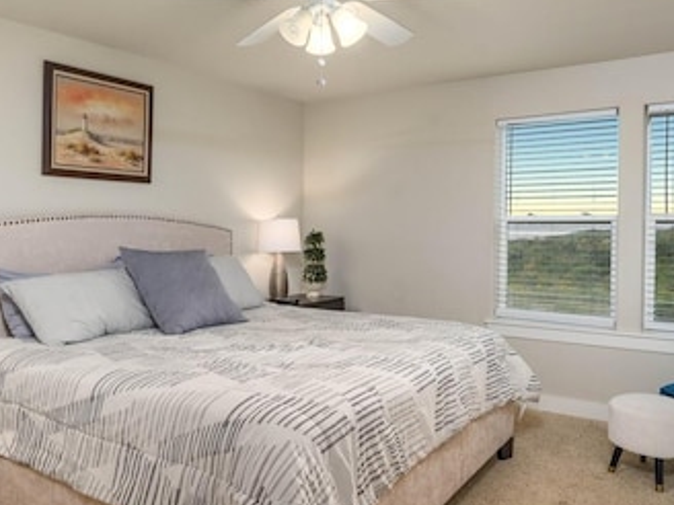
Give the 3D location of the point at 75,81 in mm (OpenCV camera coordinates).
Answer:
(-1577, -1039, 3587)

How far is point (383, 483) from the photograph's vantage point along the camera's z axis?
206 cm

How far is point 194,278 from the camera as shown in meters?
3.48

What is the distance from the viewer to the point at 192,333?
317 centimetres

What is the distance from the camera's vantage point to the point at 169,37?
11.8 feet

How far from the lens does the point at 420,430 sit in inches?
92.0

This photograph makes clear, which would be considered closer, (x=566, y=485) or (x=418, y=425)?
(x=418, y=425)

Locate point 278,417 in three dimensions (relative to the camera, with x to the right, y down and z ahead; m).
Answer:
(-0.17, 0.49, 1.81)

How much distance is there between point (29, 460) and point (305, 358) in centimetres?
114

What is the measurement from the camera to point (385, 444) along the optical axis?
2105 millimetres

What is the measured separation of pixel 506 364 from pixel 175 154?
8.77 feet

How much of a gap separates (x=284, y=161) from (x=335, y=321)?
7.02 feet

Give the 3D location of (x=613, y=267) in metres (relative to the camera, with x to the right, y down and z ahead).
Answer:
(1.92, 0.10, 4.11)

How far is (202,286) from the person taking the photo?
11.4 feet

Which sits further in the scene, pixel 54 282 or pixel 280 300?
pixel 280 300

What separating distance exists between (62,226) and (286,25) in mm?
1869

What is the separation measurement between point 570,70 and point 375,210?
6.09ft

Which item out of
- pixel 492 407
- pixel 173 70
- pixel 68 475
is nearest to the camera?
pixel 68 475

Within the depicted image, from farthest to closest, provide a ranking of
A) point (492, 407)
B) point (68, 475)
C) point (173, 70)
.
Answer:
point (173, 70) > point (492, 407) > point (68, 475)

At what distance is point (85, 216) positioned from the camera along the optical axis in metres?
3.67

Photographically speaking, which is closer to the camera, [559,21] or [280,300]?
[559,21]

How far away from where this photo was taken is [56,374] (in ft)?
7.74

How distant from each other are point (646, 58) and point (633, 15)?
85cm
